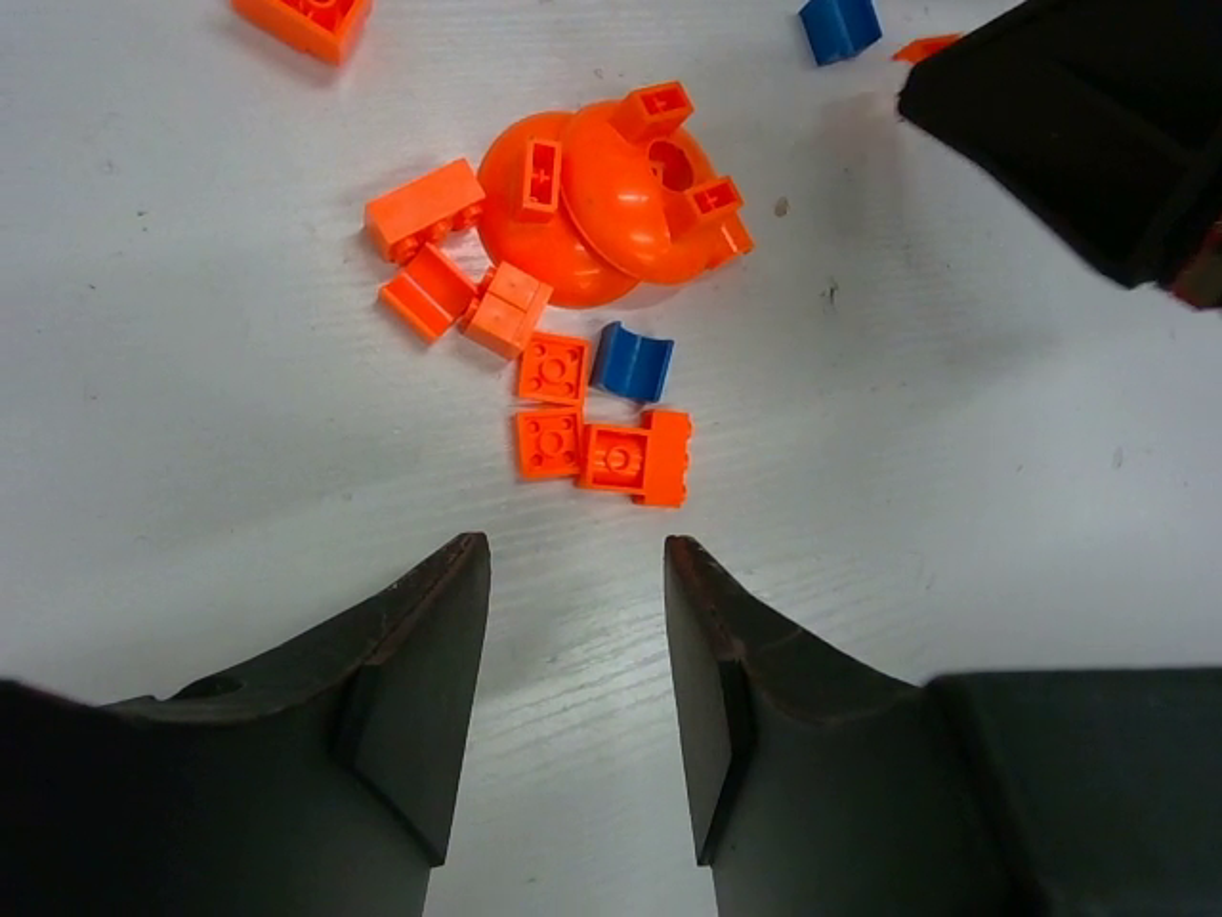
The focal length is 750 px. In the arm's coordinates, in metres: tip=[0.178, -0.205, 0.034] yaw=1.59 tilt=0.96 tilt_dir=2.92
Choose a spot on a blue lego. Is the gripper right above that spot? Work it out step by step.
Blue lego: at (631, 363)
Where the gripper would land: (548, 541)
Offset right in the image ≈ 0.019 m
Offset up in the image ≈ 0.043 m
Image right, in the arm's axes = (cos(yaw), sin(yaw)) = (cos(1.59), sin(1.59)) = (-0.019, 1.000)
Image up, in the arm's axes = (-sin(yaw), cos(yaw)) = (-1.000, -0.019)
Move = offset right × image right + offset up × image up = 0.019 × (-0.019, 1.000) + 0.043 × (-1.000, -0.019) = (-0.043, 0.018) m
Goal = tip + move = (0.178, -0.205) + (-0.043, 0.018) = (0.135, -0.187) m
Length of the move = √((-0.043)² + 0.018²) = 0.047 m
Lined up (within 0.02 m)? 0.047 ≥ 0.02, so no
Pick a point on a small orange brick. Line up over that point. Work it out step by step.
Small orange brick: at (548, 430)
Where the gripper would land: (548, 541)
Offset right in the image ≈ -0.002 m
Offset up in the image ≈ 0.026 m
Image right, in the arm's axes = (cos(yaw), sin(yaw)) = (cos(1.59), sin(1.59)) = (-0.019, 1.000)
Image up, in the arm's axes = (-sin(yaw), cos(yaw)) = (-1.000, -0.019)
Move = offset right × image right + offset up × image up = -0.002 × (-0.019, 1.000) + 0.026 × (-1.000, -0.019) = (-0.026, -0.002) m
Goal = tip + move = (0.178, -0.205) + (-0.026, -0.002) = (0.152, -0.207) m
Length of the move = √((-0.026)² + (-0.002)²) = 0.026 m
Lined up to begin with (within 0.02 m)? 0.026 ≥ 0.02, so no
